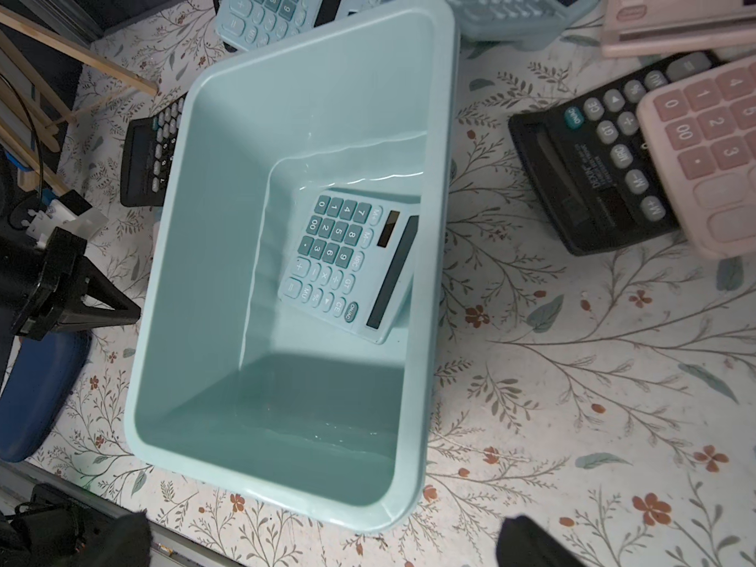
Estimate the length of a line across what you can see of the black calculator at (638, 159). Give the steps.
Real size ≈ 12.2 cm
Edge pixels: (609, 83), (666, 232)
Size in pixels = √((666 - 609)² + (232 - 83)²) = 160 px
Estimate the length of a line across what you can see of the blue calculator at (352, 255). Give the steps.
Real size ≈ 11.8 cm
Edge pixels: (331, 323), (372, 197)
Size in pixels = √((372 - 331)² + (323 - 197)²) = 133 px
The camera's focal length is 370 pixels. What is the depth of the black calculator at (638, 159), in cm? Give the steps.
Distance from the camera = focal length · real size / size in pixels = 370 · 12.2 / 160 = 28.2 cm
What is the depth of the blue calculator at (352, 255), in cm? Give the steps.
Distance from the camera = focal length · real size / size in pixels = 370 · 11.8 / 133 = 32.8 cm
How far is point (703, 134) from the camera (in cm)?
24.5
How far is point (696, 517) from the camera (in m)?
0.239
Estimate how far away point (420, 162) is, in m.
0.346
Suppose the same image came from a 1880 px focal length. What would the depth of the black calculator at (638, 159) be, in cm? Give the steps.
Distance from the camera = focal length · real size / size in pixels = 1880 · 12.2 / 160 = 143.3 cm
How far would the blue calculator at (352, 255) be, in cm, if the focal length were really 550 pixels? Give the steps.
Distance from the camera = focal length · real size / size in pixels = 550 · 11.8 / 133 = 48.8 cm
